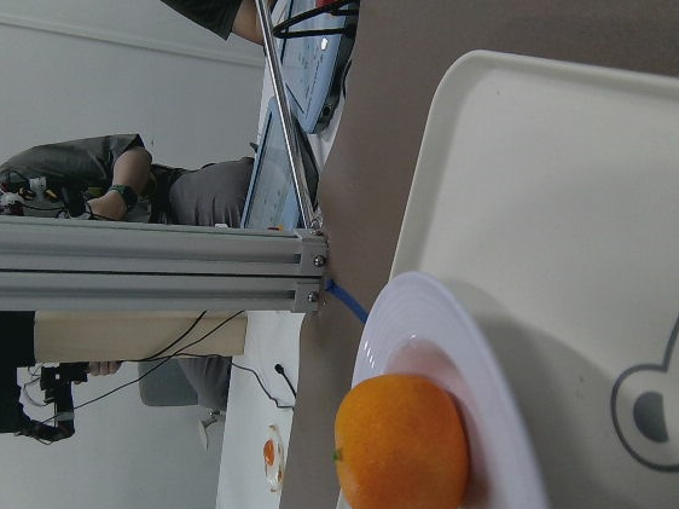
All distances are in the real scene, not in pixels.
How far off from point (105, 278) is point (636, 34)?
13.96 inches

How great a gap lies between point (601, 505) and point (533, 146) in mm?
147

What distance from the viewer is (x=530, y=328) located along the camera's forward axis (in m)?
0.24

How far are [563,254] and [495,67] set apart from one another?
0.322 ft

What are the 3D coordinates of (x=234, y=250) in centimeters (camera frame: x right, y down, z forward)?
(-8.1, -0.3, 43.4)

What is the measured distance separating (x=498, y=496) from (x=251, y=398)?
0.94 m

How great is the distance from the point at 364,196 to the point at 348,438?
207 mm

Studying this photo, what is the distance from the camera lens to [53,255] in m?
0.39

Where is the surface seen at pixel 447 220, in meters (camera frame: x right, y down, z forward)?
(0.059, -0.018, 0.305)

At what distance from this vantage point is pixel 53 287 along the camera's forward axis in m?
0.39

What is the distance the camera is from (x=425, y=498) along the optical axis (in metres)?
0.22

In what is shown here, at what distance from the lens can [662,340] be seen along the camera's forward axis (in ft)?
0.61

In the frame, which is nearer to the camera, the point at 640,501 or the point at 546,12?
the point at 640,501

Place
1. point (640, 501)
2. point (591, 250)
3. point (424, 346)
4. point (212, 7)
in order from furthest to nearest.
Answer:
point (212, 7)
point (424, 346)
point (591, 250)
point (640, 501)

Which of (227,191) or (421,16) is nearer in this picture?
(421,16)

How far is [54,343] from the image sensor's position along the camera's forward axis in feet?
3.40

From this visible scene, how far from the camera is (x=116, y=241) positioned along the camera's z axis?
399 millimetres

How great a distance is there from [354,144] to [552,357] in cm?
24.4

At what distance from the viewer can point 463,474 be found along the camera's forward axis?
0.752 ft

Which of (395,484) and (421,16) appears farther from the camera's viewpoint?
(421,16)

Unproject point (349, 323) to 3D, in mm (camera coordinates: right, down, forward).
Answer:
(8, 52, 419)

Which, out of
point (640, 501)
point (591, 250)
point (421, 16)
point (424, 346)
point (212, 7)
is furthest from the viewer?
point (212, 7)

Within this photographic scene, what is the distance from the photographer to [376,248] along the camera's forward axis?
0.38 metres
